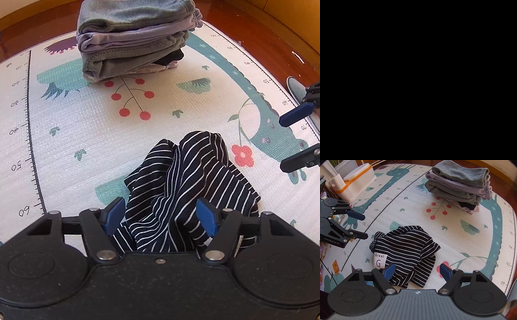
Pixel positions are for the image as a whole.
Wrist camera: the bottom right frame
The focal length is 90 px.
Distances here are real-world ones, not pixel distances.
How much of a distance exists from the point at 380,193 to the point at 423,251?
1.672ft

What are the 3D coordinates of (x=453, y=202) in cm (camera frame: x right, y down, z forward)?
(17.6, -19.9, 40.0)

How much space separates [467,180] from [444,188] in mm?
117

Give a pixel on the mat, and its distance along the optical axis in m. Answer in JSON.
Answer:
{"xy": [455, 219], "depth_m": 0.376}

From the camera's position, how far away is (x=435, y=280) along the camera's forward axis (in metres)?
0.299

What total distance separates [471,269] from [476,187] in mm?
305

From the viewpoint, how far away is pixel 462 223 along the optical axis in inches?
14.41

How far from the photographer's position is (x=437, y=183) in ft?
1.056

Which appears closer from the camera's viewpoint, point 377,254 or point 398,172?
point 377,254

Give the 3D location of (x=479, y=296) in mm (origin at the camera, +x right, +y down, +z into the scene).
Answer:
(41, 36, 43)

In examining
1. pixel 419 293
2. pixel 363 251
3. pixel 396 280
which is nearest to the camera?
pixel 419 293

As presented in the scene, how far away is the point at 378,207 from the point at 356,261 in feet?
1.018

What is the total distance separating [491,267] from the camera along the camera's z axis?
28.1 centimetres

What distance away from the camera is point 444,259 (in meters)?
0.322

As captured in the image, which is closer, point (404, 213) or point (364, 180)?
point (404, 213)

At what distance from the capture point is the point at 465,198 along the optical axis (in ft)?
0.964

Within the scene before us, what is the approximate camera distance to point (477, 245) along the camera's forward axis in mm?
324

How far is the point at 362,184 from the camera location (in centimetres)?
53.8
